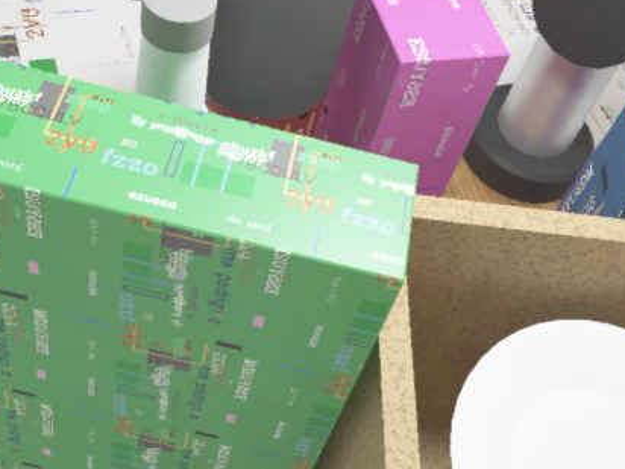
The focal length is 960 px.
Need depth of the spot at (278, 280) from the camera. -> I'd say 33.5 cm.
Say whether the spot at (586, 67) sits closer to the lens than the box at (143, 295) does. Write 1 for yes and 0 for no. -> 0
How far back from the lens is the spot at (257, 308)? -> Estimated at 35.2 cm.
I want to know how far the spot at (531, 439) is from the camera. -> 47.4 cm from the camera.
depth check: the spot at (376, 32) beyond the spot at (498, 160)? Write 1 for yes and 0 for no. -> 0
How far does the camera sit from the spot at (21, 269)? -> The depth is 35.6 cm.
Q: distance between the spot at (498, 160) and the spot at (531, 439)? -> Somewhere around 31.3 cm.
